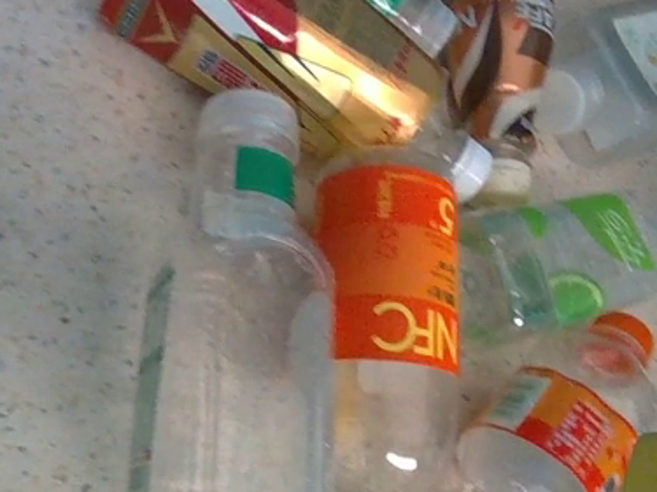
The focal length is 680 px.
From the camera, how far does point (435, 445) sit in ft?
0.798

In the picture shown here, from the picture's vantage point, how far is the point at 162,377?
0.672 feet

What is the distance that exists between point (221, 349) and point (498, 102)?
0.697 ft

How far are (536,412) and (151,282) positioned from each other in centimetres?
15.7

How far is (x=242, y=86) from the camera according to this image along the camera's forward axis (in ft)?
0.901

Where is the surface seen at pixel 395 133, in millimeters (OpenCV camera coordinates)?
(27, -46, 280)

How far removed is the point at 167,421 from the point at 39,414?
5.6 cm

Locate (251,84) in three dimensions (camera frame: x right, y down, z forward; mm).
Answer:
(-31, -65, 273)

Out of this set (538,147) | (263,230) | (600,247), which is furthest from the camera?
(538,147)

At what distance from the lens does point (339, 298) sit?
245 mm

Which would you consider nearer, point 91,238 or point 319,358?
point 319,358

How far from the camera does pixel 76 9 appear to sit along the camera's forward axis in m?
0.283

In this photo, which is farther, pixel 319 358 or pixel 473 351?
pixel 473 351

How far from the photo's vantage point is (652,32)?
0.422 meters

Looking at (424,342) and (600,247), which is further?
(600,247)

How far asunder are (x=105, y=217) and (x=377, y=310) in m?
0.109

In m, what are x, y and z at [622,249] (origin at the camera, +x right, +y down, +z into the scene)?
(0.131, 0.001, 0.315)

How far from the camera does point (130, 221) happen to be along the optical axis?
0.263 m

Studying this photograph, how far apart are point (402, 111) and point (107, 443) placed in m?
0.168

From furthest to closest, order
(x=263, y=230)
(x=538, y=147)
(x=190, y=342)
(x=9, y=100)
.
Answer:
(x=538, y=147) > (x=9, y=100) > (x=263, y=230) > (x=190, y=342)

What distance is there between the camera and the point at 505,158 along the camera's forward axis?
1.124 ft

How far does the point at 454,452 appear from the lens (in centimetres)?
25.3

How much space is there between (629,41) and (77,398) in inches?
14.10
